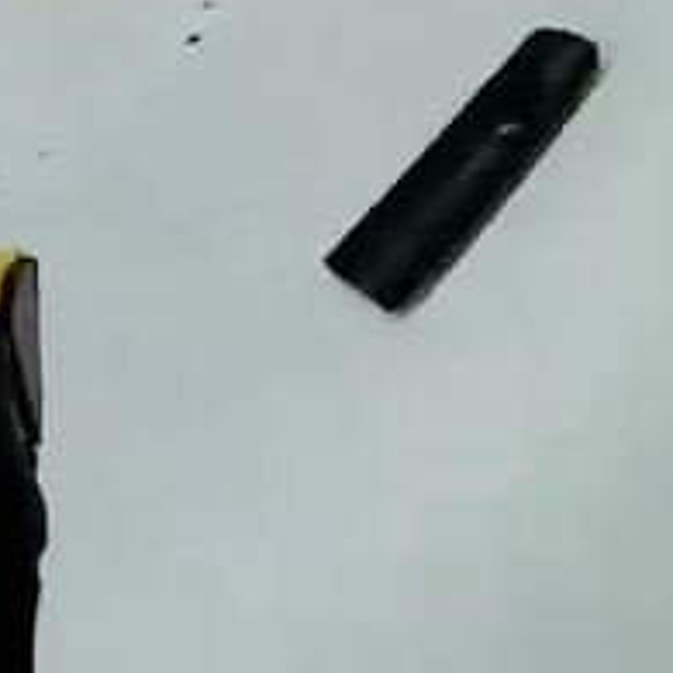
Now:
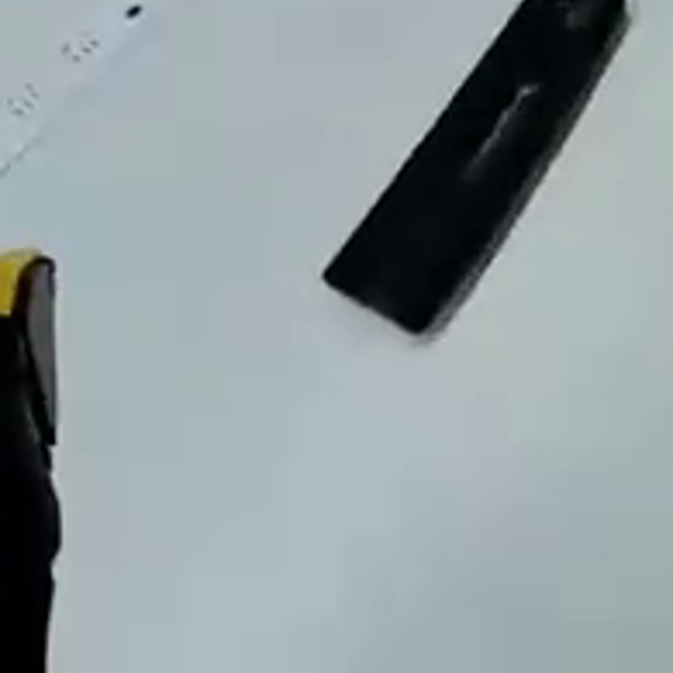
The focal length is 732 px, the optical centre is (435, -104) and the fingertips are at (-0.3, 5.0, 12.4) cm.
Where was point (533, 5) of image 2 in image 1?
[521, 56]
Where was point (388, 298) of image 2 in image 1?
[372, 282]
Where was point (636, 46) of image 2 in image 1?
[604, 96]
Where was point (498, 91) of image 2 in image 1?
[485, 124]
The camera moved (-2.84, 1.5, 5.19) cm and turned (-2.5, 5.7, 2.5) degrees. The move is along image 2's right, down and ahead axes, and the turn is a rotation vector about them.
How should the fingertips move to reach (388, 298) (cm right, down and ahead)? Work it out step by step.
Same point in image 1: (372, 282)
Lens distortion: noticeable, but triangulation still works here
Without the rotation = (372, 282) rotated by (2.5, -5.7, -2.5) degrees = (316, 250)
Parallax in x = 316 − 388 = -72 px
Pixels from centre = 316 − 435 = -119 px
Depth = (focal length × move right − pixels from centre × move ahead) ÷ parallax = (732 × (-2.84) − (-119) × 5.19) ÷ (-72) = (-2078.88 − (-617.61)) ÷ (-72) = -1461.27 ÷ (-72) = 20.3 cm
Right of the camera ≈ -1.5 cm
Down from the camera ≈ 12.5 cm
Offset = (right, down, depth) − fingertips = (-1.5, 12.5, 20.3) − (-0.3, 5.0, 12.4) = (-1.2, 7.5, 7.9) cm
Between the fingers? no
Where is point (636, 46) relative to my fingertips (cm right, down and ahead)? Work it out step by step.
Same point in image 1: (604, 96)
Lens distortion: small
Without the rotation = (604, 96) rotated by (2.5, -5.7, -2.5) degrees = (535, 53)
Parallax in x = 535 − 636 = -101 px
Pixels from centre = 535 − 435 = 100 px
Depth = (focal length × move right − pixels from centre × move ahead) ÷ parallax = (732 × (-2.84) − 100 × 5.19) ÷ (-101) = (-2078.88 − 519) ÷ (-101) = -2597.88 ÷ (-101) = 25.7 cm
Right of the camera ≈ 7.4 cm
Down from the camera ≈ 5.5 cm
Offset = (right, down, depth) − fingertips = (7.4, 5.5, 25.7) − (-0.3, 5.0, 12.4) = (7.7, 0.5, 13.3) cm
Between the fingers? no
